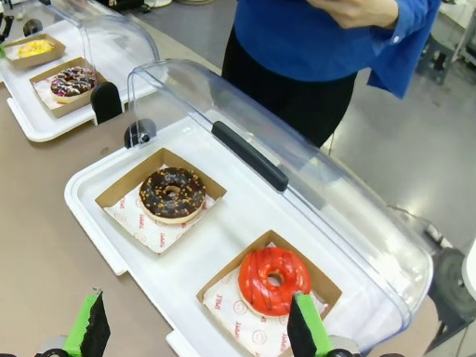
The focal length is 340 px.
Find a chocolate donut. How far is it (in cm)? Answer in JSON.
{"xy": [173, 192], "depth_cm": 47.8}
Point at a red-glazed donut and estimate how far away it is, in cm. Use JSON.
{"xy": [268, 298], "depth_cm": 38.6}
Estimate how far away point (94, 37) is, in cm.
51.1
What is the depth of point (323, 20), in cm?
48.1
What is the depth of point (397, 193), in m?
1.688
